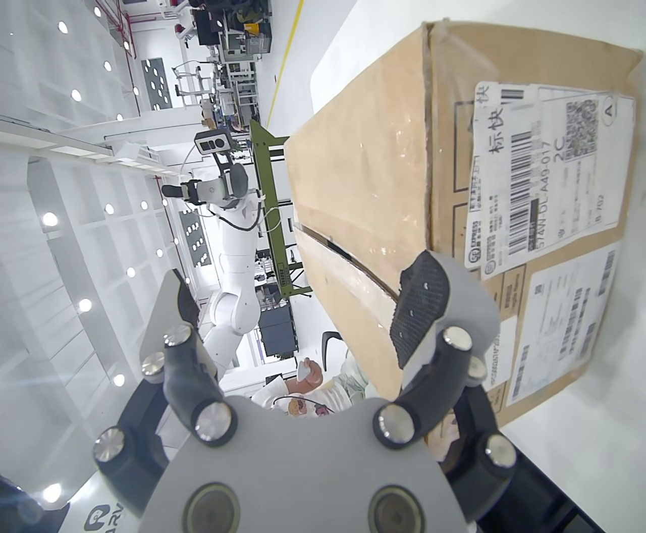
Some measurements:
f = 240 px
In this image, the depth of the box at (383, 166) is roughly 0.4 ft.
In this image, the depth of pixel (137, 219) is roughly 18.4 ft.
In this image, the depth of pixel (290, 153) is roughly 1.0 ft.
